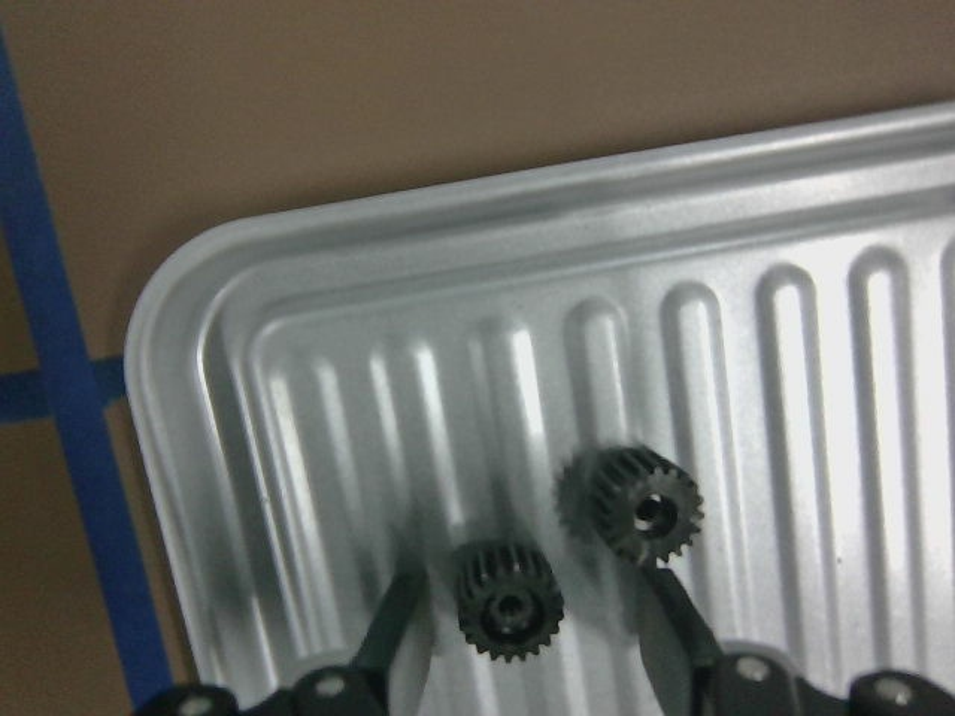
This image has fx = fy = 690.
Q1. What width must the gripper clear to close on the small black toothed bearing gear at <509, 597>? Round it.
A1. I'd say 2 centimetres.

Q2. Camera-to-small black toothed bearing gear at <509, 597> range? Round it.
A2. That's 15 centimetres.

